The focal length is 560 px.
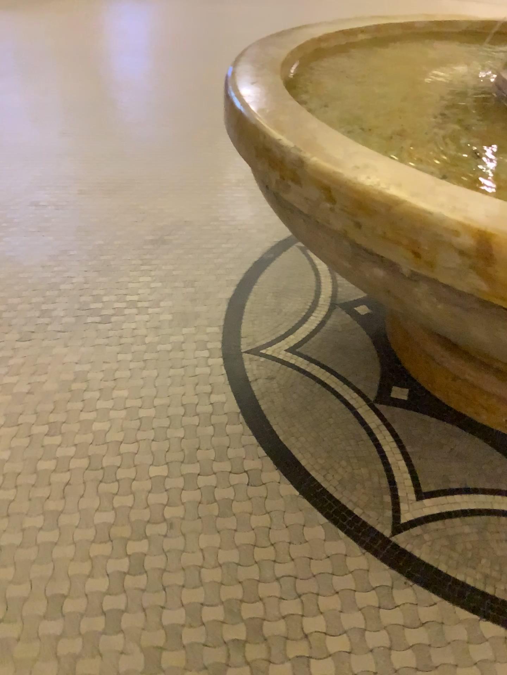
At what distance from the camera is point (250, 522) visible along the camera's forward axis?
1285 mm

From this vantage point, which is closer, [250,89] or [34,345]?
[250,89]

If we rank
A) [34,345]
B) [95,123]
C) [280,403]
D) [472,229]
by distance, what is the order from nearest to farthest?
[472,229] → [280,403] → [34,345] → [95,123]

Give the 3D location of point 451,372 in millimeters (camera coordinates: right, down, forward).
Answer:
(566, 118, 1586)

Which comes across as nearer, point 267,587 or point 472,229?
point 472,229

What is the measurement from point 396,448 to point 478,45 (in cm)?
152

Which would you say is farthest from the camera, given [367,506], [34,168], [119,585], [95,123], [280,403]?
[95,123]

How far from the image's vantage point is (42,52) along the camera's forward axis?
4.45m

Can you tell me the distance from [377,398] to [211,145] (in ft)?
6.72

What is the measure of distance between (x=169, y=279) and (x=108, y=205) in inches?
26.6

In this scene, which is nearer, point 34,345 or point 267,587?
point 267,587

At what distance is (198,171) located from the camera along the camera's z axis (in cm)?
284

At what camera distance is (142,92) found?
12.5ft

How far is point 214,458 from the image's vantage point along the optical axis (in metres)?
1.43

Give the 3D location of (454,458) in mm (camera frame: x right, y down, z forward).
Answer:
(525, 335, 1453)

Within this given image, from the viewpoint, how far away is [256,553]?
1.23m

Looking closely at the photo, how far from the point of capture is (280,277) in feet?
6.86

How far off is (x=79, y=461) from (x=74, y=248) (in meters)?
1.08

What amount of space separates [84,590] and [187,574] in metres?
0.21

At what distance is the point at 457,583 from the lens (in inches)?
46.8

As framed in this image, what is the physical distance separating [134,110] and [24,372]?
2.43 metres

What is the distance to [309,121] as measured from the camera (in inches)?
42.8

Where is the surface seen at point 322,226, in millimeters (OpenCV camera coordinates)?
(122, -182, 980)
